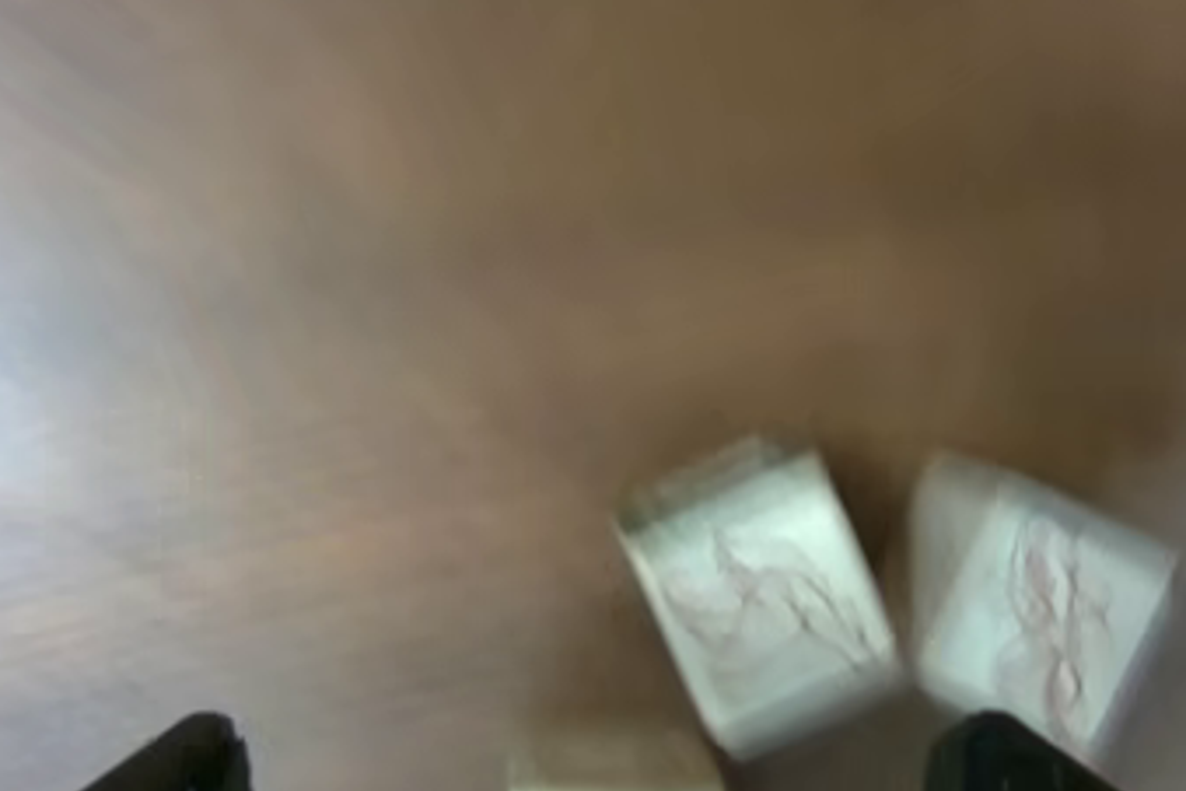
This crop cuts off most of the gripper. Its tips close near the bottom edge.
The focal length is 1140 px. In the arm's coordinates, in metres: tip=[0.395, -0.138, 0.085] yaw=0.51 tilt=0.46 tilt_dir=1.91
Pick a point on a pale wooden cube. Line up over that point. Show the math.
Pale wooden cube: at (739, 544)
Where the gripper would land: (557, 571)
Gap right in the picture ~ 0.025 m
Gap up in the picture ~ 0.009 m
Picture right, in the arm's axes = (cos(yaw), sin(yaw)) = (cos(0.51), sin(0.51)) = (0.873, 0.488)
Picture up, in the arm's axes = (-sin(yaw), cos(yaw)) = (-0.488, 0.873)
Move = gap right * picture right + gap up * picture up = 0.025 * (0.873, 0.488) + 0.009 * (-0.488, 0.873) = (0.017, 0.020) m
Goal = tip + move = (0.395, -0.138) + (0.017, 0.020) = (0.412, -0.118) m
Length of the move = sqrt(0.017**2 + 0.020**2) = 0.026 m
Lined up before the move (within 0.02 m)? 0.026 >= 0.02, so no
